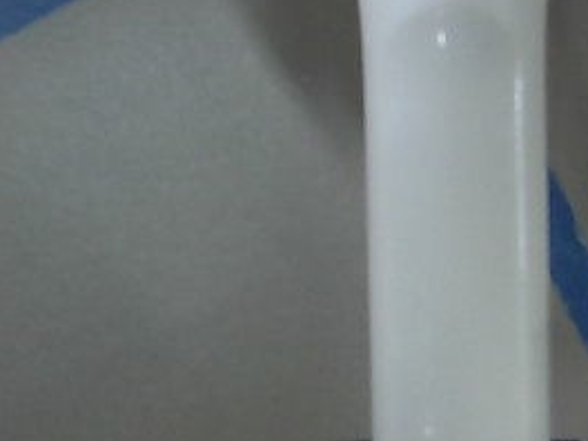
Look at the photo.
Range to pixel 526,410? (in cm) 13.2 centimeters
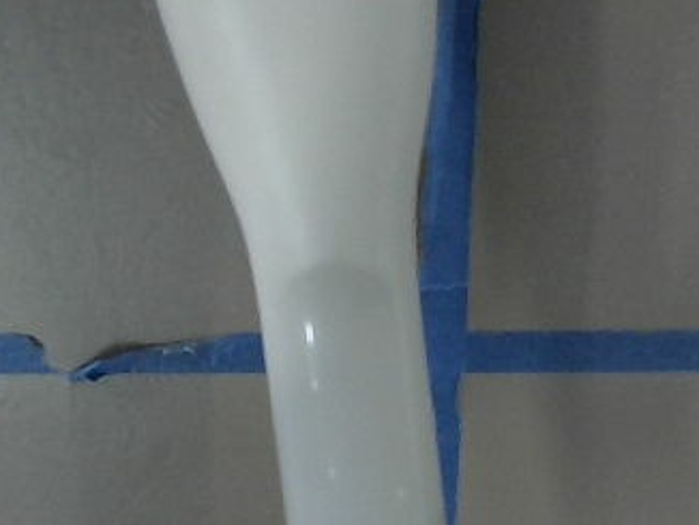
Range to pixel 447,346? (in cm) 20.6 centimeters
